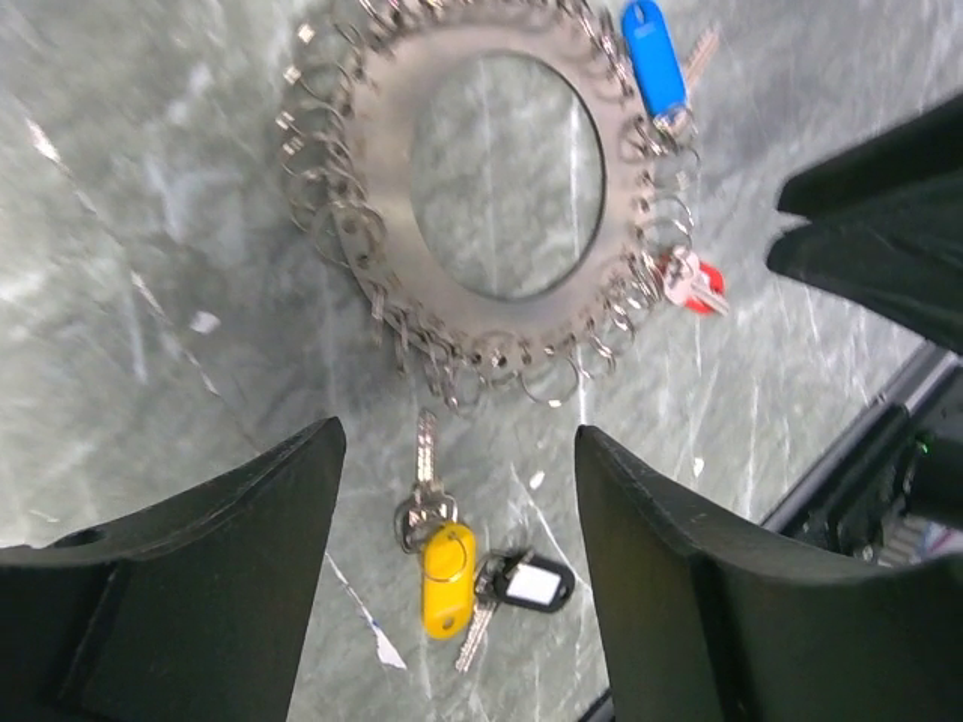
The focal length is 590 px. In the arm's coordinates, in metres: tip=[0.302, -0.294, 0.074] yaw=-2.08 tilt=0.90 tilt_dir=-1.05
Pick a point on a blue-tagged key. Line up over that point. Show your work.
Blue-tagged key: pixel (656, 68)
Spot straight below the gripper: (366, 395)
Error right in the image: about 0.121 m
Error up in the image: about 0.124 m
Image right, in the arm's axes = (cos(yaw), sin(yaw)) = (cos(-2.08), sin(-2.08)) = (-0.487, -0.873)
Image up, in the arm's axes = (-sin(yaw), cos(yaw)) = (0.873, -0.487)
Move = error right * image right + error up * image up = 0.121 * (-0.487, -0.873) + 0.124 * (0.873, -0.487) = (0.049, -0.166) m
Goal = tip + move = (0.302, -0.294) + (0.049, -0.166) = (0.351, -0.460) m
Length of the move = sqrt(0.049^2 + (-0.166)^2) = 0.173 m
Lined up already (within 0.02 m)? 0.173 >= 0.02, so no
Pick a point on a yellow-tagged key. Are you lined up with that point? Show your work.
Yellow-tagged key: pixel (446, 557)
Spot straight below the gripper: (366, 395)
Error right in the image: about 0.030 m
Error up in the image: about -0.064 m
Image right, in the arm's axes = (cos(yaw), sin(yaw)) = (cos(-2.08), sin(-2.08)) = (-0.487, -0.873)
Image up, in the arm's axes = (-sin(yaw), cos(yaw)) = (0.873, -0.487)
Move = error right * image right + error up * image up = 0.030 * (-0.487, -0.873) + (-0.064) * (0.873, -0.487) = (-0.070, 0.005) m
Goal = tip + move = (0.302, -0.294) + (-0.070, 0.005) = (0.232, -0.289) m
Length of the move = sqrt((-0.070)^2 + 0.005^2) = 0.070 m
Lined up (within 0.02 m)? 0.070 >= 0.02, so no
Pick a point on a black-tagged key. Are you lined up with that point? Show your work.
Black-tagged key: pixel (533, 582)
Spot straight below the gripper: (366, 395)
Error right in the image: about 0.074 m
Error up in the image: about -0.089 m
Image right, in the arm's axes = (cos(yaw), sin(yaw)) = (cos(-2.08), sin(-2.08)) = (-0.487, -0.873)
Image up, in the arm's axes = (-sin(yaw), cos(yaw)) = (0.873, -0.487)
Move = error right * image right + error up * image up = 0.074 * (-0.487, -0.873) + (-0.089) * (0.873, -0.487) = (-0.114, -0.021) m
Goal = tip + move = (0.302, -0.294) + (-0.114, -0.021) = (0.188, -0.315) m
Length of the move = sqrt((-0.114)^2 + (-0.021)^2) = 0.116 m
Lined up (within 0.02 m)? 0.116 >= 0.02, so no
